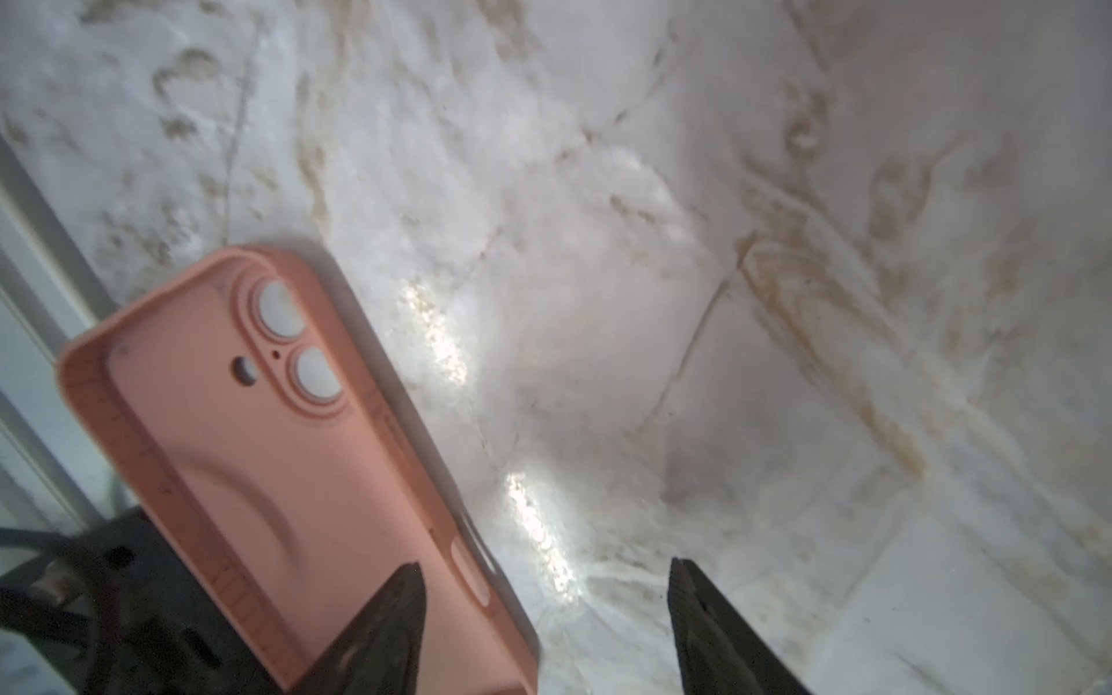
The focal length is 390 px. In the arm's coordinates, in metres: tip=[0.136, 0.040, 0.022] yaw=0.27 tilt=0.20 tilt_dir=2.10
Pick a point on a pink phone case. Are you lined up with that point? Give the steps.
Pink phone case: pixel (271, 469)
Going straight down, the gripper lands at: (549, 529)
Error right in the image ≈ -0.079 m
Error up in the image ≈ 0.018 m
Image right, in the arm's axes = (cos(yaw), sin(yaw)) = (cos(0.27), sin(0.27)) = (0.964, 0.267)
Image up, in the arm's axes = (-sin(yaw), cos(yaw)) = (-0.267, 0.964)
Move = error right × image right + error up × image up = -0.079 × (0.964, 0.267) + 0.018 × (-0.267, 0.964) = (-0.081, -0.004) m
Target = tip + move = (0.136, 0.040) + (-0.081, -0.004) = (0.055, 0.036) m
Length of the move = √((-0.081)² + (-0.004)²) = 0.081 m
Lined up (within 0.02 m)? 0.081 ≥ 0.02, so no
